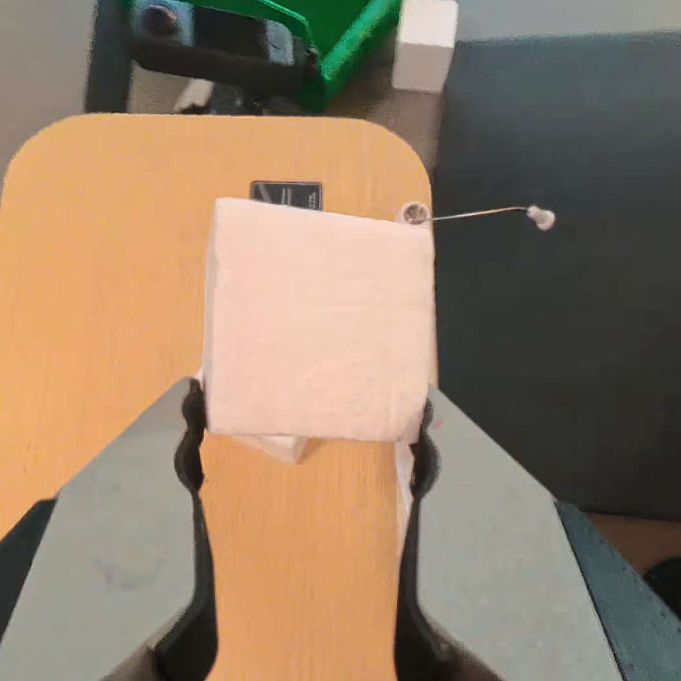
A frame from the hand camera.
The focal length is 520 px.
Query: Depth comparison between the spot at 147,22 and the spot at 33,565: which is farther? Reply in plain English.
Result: The spot at 147,22, by depth.
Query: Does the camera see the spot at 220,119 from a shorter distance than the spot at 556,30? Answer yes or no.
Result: yes
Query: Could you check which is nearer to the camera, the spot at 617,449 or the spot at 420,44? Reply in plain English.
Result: The closer one is the spot at 617,449.
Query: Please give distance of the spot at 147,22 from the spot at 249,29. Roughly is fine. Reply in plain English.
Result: 0.07m
